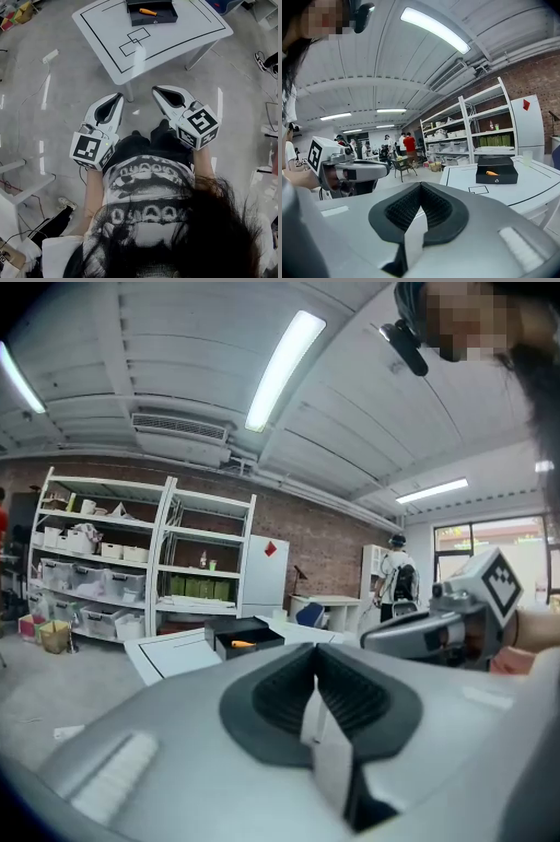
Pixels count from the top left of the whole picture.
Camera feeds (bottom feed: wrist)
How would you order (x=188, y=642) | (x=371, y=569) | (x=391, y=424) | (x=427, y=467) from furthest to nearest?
(x=371, y=569), (x=427, y=467), (x=391, y=424), (x=188, y=642)

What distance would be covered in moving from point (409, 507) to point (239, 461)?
377.6 centimetres

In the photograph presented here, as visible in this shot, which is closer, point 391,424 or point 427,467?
point 391,424

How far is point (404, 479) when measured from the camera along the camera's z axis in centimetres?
194.6

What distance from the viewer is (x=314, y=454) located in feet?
7.193

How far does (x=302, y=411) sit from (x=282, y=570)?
1.959m

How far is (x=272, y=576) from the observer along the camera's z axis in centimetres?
211.5

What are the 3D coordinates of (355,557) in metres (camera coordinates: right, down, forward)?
(1.692, -0.112, 3.426)

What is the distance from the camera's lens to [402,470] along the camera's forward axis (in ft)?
6.379

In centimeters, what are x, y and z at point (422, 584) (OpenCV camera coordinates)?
(347.9, 57.5, 312.2)

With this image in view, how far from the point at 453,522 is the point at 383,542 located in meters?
1.865

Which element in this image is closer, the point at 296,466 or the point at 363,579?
the point at 296,466

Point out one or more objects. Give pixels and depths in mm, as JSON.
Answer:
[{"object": "container", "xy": [244, 635], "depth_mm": 656}]

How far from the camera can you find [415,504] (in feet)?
9.394

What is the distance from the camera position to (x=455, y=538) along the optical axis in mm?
2532

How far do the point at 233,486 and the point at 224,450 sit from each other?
25.90 inches

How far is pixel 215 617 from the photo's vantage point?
2.296 m

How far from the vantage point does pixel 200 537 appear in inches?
80.14
